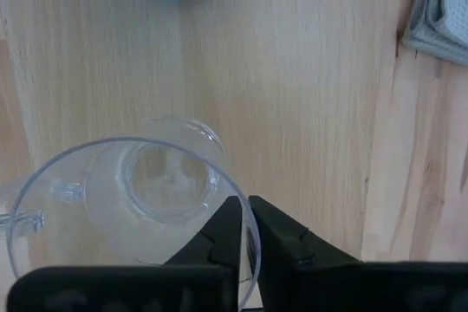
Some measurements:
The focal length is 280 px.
### To set a sponge in the same half of the image as the part of the grey cloth at pixel (449, 29), should the robot put it in the left or right half?
Right.

### Which vertical rule-of-thirds line is the grey cloth at pixel (449, 29) nearer to: right or left?
Right.

